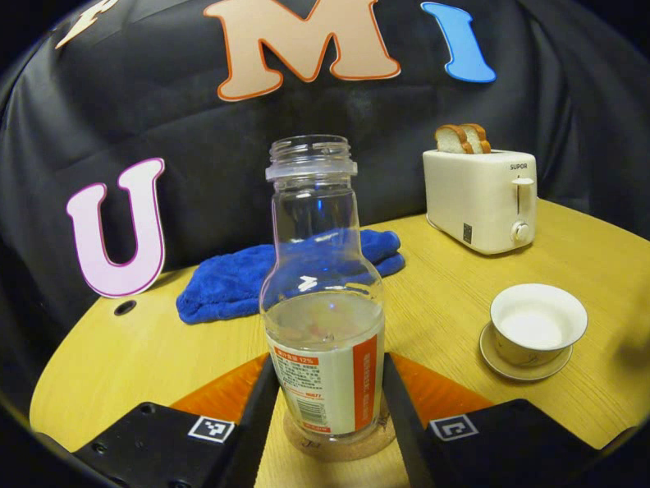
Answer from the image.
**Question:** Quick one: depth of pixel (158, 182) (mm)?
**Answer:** 415 millimeters.

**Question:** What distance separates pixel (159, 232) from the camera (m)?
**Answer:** The depth is 0.413 meters.

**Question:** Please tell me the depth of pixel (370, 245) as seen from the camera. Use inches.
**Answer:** Roughly 13.2 inches from the viewpoint.

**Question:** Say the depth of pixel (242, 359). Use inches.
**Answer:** Its depth is about 9.3 inches.

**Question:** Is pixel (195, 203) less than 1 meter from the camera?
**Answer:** Yes.

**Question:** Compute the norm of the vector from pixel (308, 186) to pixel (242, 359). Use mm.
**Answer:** Roughly 226 millimeters.

